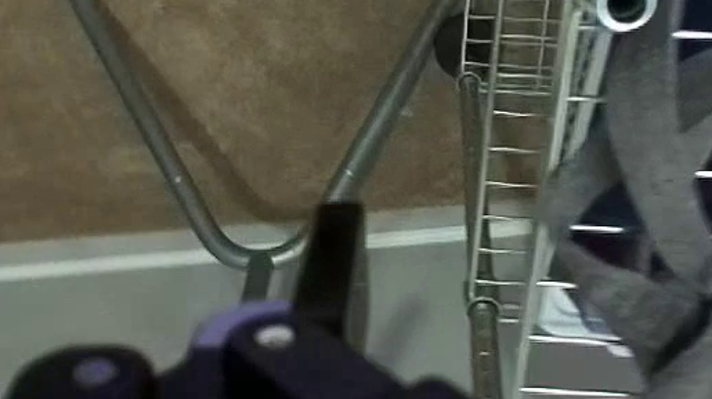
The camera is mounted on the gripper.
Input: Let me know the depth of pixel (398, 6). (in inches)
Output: 55.4
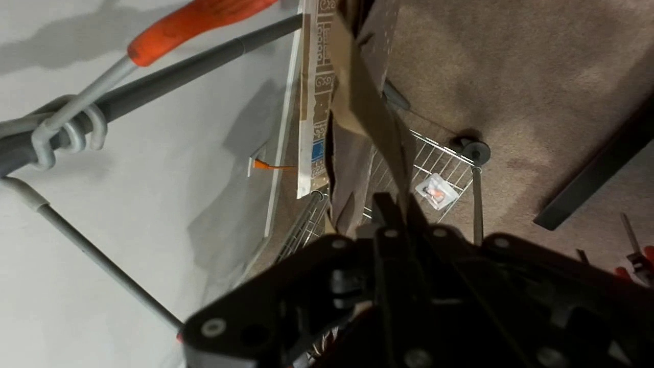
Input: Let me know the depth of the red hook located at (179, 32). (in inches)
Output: 7.6
